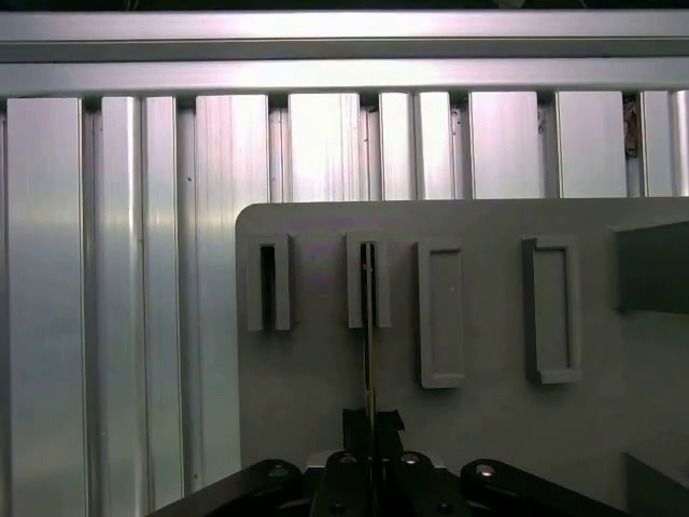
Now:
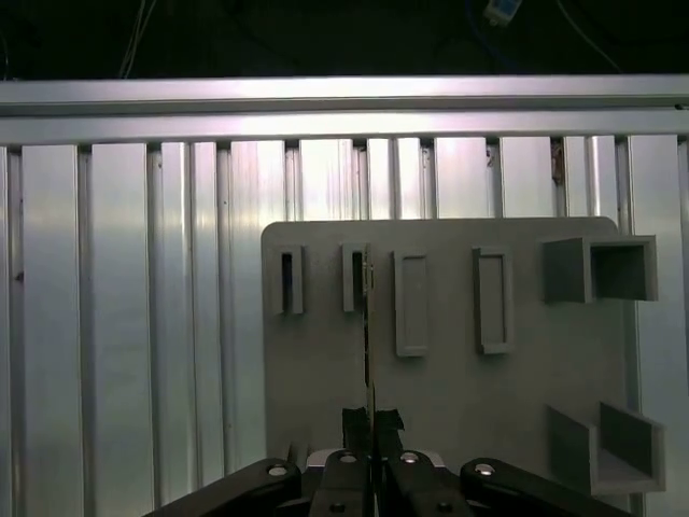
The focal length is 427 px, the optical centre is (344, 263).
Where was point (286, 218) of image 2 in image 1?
[271, 198]
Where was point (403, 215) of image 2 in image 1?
[427, 195]
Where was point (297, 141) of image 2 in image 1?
[285, 97]
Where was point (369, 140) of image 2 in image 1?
[382, 95]
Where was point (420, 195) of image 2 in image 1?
[450, 169]
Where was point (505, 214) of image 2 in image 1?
[563, 195]
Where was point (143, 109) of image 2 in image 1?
[79, 53]
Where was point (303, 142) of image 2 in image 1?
[293, 98]
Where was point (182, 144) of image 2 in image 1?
[130, 100]
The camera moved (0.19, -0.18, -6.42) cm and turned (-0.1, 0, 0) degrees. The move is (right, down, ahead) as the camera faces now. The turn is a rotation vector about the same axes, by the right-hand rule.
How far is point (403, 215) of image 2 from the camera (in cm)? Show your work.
Same point in image 1: (427, 195)
Lens distortion: small
Corrected for the turn = (427, 195) rotated by (0.1, 0, 0) degrees = (427, 194)
Shift in x = 427 - 403 = 24 px
Pixels from centre = 427 - 344 = 83 px
Depth = (focal length * move right - pixels from centre * move ahead) / shift = (427 * 0.19 - 83 * (-6.42)) / 24 = (81.13 - (-532.86)) / 24 = 613.99 / 24 = 25.6 cm
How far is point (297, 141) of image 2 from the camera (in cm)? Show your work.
Same point in image 1: (285, 97)
Lens distortion: small
Corrected for the turn = (285, 97) rotated by (0.1, 0, 0) degrees = (285, 96)
Shift in y = 96 - 141 = -45 px
Pixels from centre = 96 - 263 = -167 px
Depth = (focal length * move down - pixels from centre * move ahead) / shift = (427 * (-0.18) - (-167) * (-6.42)) / (-45) = (-76.86 - 1072.14) / (-45) = -1149 / (-45) = 25.5 cm
